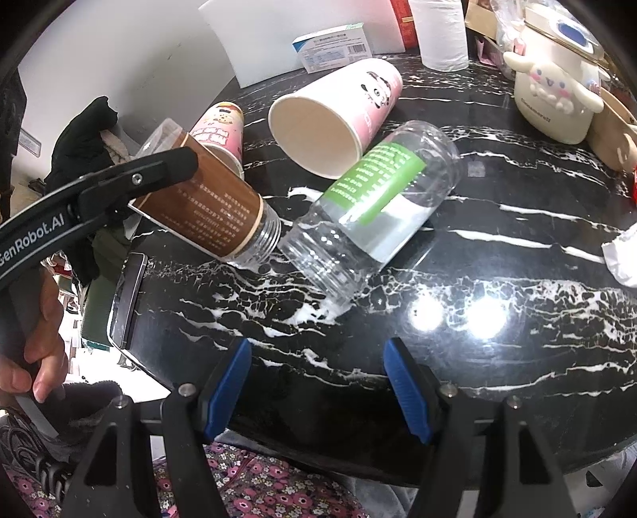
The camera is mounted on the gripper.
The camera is six inches above the table.
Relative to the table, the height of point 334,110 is three inches.
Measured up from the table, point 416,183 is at two inches.
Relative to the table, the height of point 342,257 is two inches.
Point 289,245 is two inches above the table.
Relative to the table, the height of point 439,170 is two inches.
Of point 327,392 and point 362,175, point 327,392 is lower.
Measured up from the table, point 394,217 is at two inches.
